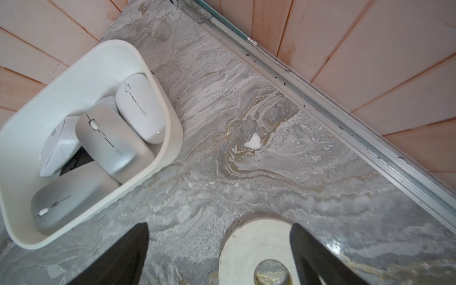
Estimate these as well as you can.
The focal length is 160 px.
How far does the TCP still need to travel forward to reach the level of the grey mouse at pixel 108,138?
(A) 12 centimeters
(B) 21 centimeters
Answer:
A
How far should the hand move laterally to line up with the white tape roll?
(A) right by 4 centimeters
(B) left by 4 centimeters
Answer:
A
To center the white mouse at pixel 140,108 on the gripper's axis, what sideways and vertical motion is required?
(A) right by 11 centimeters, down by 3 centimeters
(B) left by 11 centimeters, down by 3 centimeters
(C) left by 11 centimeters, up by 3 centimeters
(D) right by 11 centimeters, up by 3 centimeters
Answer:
C
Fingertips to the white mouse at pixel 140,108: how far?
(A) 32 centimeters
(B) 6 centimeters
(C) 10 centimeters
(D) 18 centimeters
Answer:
D
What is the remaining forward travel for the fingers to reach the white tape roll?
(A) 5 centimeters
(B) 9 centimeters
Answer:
A
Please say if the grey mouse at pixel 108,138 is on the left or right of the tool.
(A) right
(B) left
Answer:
B
